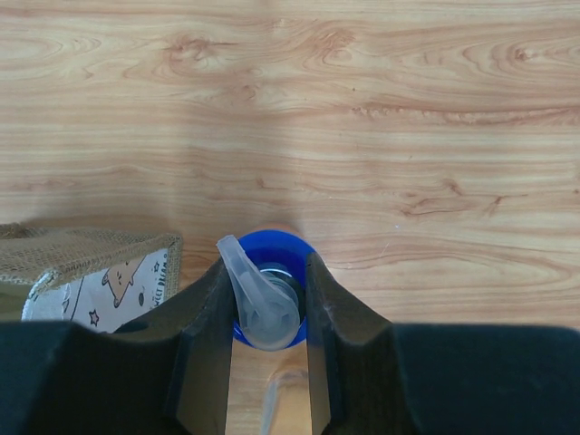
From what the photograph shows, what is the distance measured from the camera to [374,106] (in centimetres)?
29.3

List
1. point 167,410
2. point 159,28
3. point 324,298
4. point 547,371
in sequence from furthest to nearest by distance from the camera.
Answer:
point 159,28 → point 324,298 → point 167,410 → point 547,371

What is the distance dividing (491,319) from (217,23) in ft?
1.11

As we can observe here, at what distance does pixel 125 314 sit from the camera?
0.715ft

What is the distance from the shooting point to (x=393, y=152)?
29.3cm

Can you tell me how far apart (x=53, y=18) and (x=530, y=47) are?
0.40m

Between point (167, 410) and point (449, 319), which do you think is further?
point (449, 319)

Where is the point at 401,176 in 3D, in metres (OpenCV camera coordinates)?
(0.095, -0.032, 0.294)

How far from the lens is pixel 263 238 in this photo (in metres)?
0.16

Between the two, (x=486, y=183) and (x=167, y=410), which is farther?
(x=486, y=183)

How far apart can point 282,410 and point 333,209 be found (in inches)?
6.87

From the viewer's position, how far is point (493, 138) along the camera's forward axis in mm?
294

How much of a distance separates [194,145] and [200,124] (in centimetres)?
1.8

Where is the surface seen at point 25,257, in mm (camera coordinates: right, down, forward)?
(-118, 19, 158)

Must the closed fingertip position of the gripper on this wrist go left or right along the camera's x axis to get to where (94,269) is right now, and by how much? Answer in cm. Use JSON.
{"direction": "left", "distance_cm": 9.0}

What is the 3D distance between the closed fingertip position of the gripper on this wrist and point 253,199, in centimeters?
14.9

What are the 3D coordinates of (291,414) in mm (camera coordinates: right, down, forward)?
(3, 169, 296)

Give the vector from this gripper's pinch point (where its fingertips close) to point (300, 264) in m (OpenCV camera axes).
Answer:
(0.012, 0.001, 0.001)

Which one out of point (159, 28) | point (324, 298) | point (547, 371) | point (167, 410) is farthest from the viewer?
point (159, 28)

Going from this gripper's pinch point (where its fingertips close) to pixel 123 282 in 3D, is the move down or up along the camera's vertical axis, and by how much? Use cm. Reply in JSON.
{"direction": "down", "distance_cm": 2.1}

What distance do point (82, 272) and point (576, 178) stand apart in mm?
370

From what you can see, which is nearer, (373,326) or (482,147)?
(373,326)

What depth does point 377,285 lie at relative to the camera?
295mm

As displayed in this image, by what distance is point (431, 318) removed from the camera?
0.970ft

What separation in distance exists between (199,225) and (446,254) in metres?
0.21

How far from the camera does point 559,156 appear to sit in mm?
295

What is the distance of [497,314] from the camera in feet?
0.97
